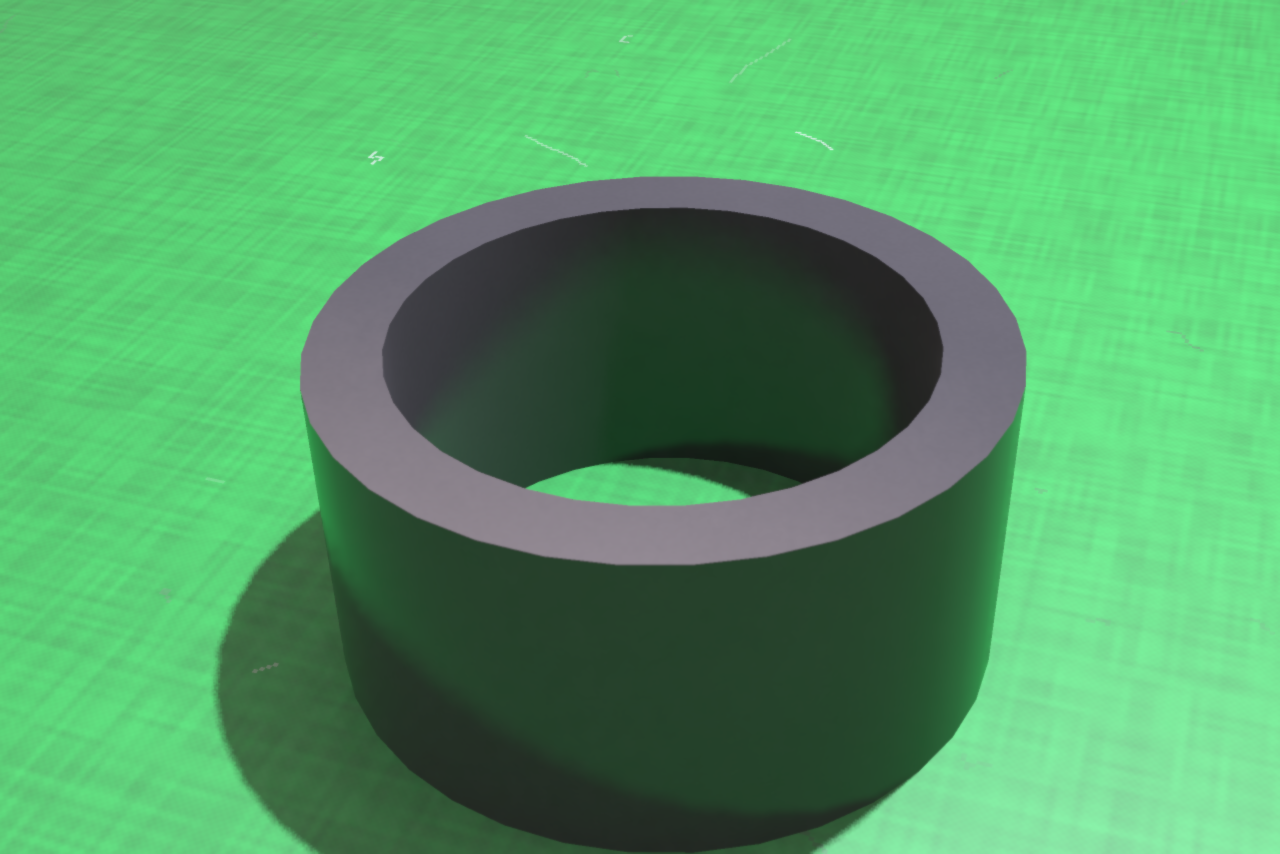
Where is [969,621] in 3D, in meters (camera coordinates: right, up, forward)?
(0.043, -0.026, 0.217)

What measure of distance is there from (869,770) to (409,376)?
0.282 feet

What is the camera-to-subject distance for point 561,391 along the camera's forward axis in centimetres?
27.1

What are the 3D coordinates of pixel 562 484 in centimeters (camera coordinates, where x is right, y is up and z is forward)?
(-1.3, -1.0, 27.8)

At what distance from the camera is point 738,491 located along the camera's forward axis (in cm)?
27.5

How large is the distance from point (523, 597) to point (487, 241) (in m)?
0.075

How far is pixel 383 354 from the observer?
0.736ft

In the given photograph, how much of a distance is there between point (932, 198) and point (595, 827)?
19.4cm

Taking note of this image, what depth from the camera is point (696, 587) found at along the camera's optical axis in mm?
187

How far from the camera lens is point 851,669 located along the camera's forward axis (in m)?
0.201

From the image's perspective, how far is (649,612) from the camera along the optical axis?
189 millimetres

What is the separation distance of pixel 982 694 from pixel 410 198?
7.38 inches

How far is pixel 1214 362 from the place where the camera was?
0.999ft

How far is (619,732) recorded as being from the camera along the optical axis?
0.656ft

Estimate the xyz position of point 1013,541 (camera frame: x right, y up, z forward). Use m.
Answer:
(0.060, -0.018, 0.263)

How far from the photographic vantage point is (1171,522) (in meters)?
0.266

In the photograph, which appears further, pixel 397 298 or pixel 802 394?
pixel 802 394

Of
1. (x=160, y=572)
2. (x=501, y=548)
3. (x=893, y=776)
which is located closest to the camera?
(x=501, y=548)

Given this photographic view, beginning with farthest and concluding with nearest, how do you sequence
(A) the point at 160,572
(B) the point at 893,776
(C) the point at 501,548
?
1. (A) the point at 160,572
2. (B) the point at 893,776
3. (C) the point at 501,548

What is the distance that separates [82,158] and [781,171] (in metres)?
0.164

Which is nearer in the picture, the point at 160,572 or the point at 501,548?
the point at 501,548

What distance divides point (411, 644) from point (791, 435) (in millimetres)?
88
